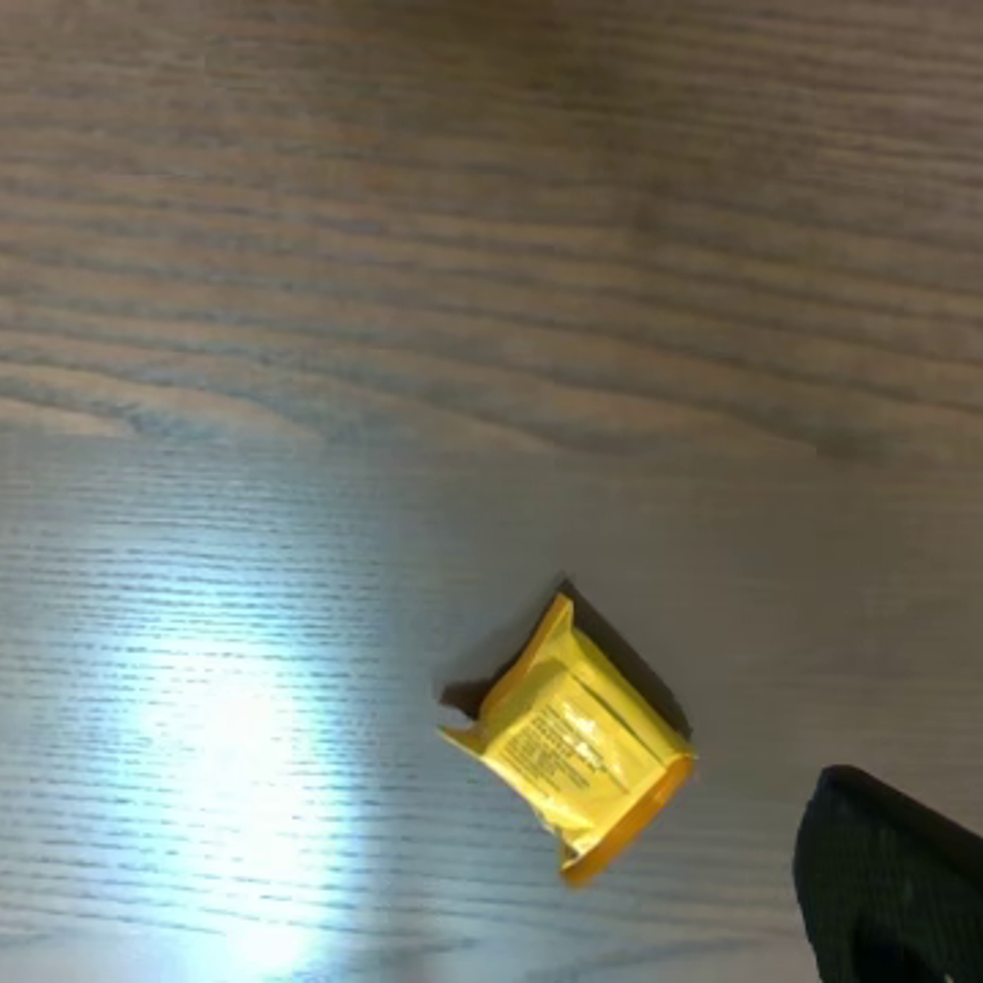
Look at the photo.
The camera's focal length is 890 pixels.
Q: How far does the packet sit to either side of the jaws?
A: Right by 5.8 centimetres.
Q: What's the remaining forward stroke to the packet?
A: 14.3 centimetres.
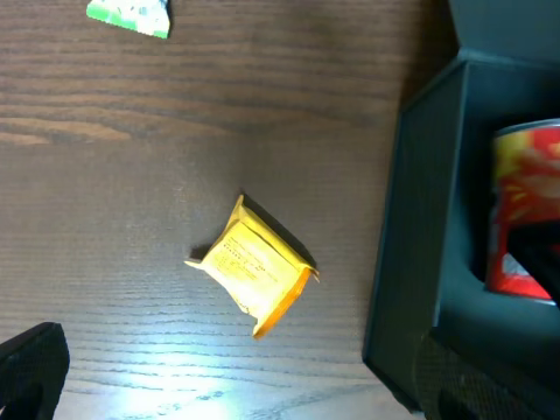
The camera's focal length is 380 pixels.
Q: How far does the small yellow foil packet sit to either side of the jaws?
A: Right by 0.9 centimetres.
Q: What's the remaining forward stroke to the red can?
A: 12.9 centimetres.
